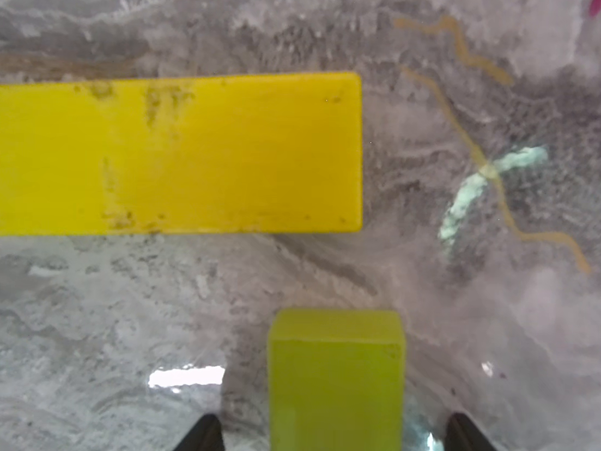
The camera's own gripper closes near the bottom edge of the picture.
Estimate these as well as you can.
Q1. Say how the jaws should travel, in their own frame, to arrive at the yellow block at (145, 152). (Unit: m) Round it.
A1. Left 0.04 m, up 0.07 m, forward 0.01 m

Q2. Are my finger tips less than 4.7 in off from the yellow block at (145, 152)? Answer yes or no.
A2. Yes

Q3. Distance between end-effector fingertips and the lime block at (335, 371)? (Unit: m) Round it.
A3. 0.03 m

